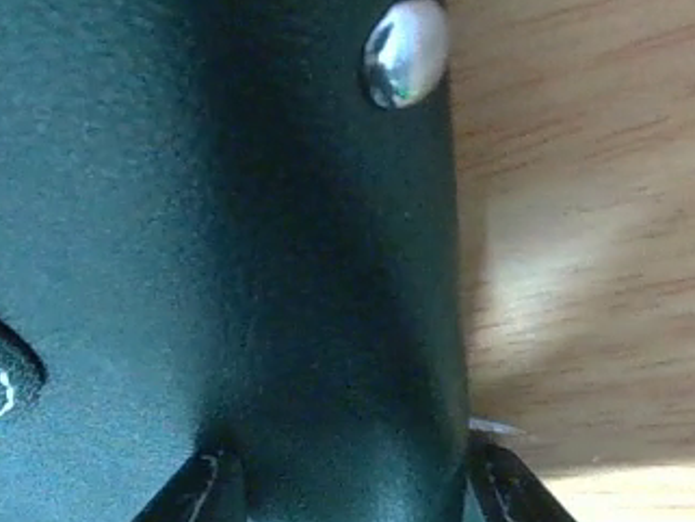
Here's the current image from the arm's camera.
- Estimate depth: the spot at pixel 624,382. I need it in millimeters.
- 82 millimeters
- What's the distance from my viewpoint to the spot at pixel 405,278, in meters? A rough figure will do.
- 0.06 meters
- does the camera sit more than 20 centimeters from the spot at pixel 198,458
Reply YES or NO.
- NO
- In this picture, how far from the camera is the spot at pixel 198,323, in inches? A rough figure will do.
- 3 inches
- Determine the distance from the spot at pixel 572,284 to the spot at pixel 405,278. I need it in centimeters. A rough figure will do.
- 2 centimeters
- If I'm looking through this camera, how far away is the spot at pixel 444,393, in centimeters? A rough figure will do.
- 8 centimeters
